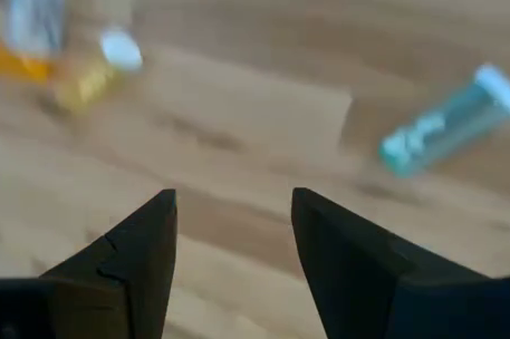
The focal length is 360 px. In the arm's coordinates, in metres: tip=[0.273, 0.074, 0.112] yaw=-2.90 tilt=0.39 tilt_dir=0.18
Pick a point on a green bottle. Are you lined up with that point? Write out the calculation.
Green bottle: pixel (454, 117)
Where the gripper would land: (302, 110)
Offset right in the picture: about 0.077 m
Offset up in the picture: about 0.006 m
Picture right, in the arm's axes = (cos(yaw), sin(yaw)) = (cos(-2.90), sin(-2.90)) = (-0.971, -0.239)
Picture up, in the arm's axes = (-sin(yaw), cos(yaw)) = (0.239, -0.971)
Move = offset right * picture right + offset up * picture up = 0.077 * (-0.971, -0.239) + 0.006 * (0.239, -0.971) = (-0.073, -0.024) m
New position = tip + move = (0.273, 0.074) + (-0.073, -0.024) = (0.200, 0.050) m
Distance to move = sqrt((-0.073)^2 + (-0.024)^2) = 0.077 m
Lined up (within 0.02 m)? 0.077 >= 0.02, so no
